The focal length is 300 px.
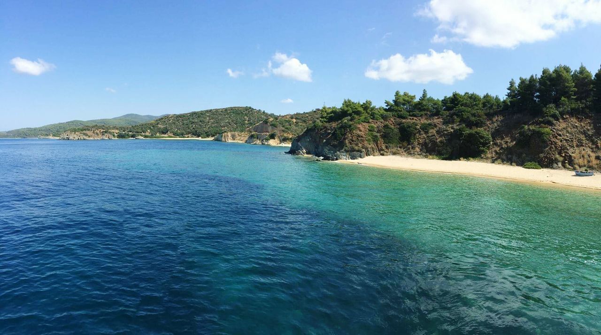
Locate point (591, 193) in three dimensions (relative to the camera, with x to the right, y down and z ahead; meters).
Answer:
(31.65, 2.78, 32.41)

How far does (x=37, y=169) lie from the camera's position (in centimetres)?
4159

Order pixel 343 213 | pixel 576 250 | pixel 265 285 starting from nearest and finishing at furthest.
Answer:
1. pixel 265 285
2. pixel 576 250
3. pixel 343 213

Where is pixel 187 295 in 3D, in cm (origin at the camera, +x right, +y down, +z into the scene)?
(-396, 447, 1042)

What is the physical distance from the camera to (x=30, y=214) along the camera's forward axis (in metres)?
19.7

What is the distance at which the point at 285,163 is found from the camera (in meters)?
61.2

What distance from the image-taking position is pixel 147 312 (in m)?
9.34

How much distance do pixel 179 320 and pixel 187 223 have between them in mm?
10309

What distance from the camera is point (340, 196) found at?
28.4 m

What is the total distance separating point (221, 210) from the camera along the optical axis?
21.9 metres

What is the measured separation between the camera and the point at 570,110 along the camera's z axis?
172 ft

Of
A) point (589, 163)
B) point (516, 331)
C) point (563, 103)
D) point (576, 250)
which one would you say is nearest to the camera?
point (516, 331)

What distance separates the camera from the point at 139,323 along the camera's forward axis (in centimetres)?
883

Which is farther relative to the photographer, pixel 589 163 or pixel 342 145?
pixel 342 145

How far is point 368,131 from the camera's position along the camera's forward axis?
71500mm

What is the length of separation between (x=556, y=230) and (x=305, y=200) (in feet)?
57.5

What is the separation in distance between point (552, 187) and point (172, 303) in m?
42.8

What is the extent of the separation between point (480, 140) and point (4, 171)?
75.7 meters

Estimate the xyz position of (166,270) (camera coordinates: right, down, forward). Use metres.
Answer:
(-5.49, 4.22, 12.22)

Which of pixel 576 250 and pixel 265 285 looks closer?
pixel 265 285

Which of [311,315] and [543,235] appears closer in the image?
[311,315]

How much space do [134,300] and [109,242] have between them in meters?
6.66

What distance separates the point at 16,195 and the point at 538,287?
36.0 meters
